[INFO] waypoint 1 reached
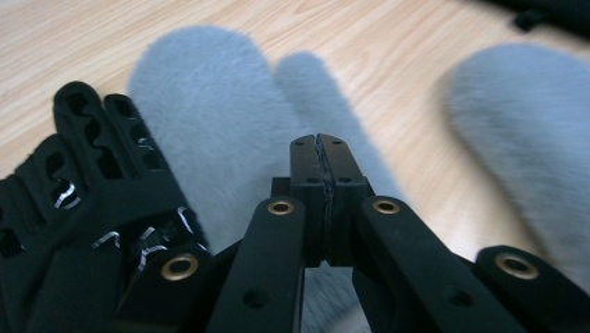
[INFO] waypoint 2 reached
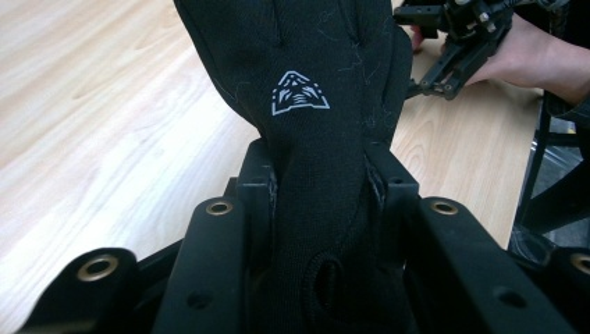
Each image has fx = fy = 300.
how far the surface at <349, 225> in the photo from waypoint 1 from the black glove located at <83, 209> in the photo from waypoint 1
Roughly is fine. 5 inches
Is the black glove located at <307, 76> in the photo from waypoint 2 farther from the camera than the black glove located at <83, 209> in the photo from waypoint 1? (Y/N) N
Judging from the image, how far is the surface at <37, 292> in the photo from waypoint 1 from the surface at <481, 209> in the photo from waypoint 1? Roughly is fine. 8 inches
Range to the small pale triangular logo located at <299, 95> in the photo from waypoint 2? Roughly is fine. 4 inches
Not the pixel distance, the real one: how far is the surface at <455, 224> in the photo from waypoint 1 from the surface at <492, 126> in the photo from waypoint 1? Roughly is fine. 2 inches
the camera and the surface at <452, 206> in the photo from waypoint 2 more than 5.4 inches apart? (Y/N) N
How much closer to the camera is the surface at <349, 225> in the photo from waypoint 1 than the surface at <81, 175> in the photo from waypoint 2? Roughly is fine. 6 inches
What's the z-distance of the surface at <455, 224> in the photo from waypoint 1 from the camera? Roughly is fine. 6 inches
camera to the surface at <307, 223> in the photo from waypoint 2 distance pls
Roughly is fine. 3 inches
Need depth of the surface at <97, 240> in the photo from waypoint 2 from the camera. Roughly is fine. 9 inches
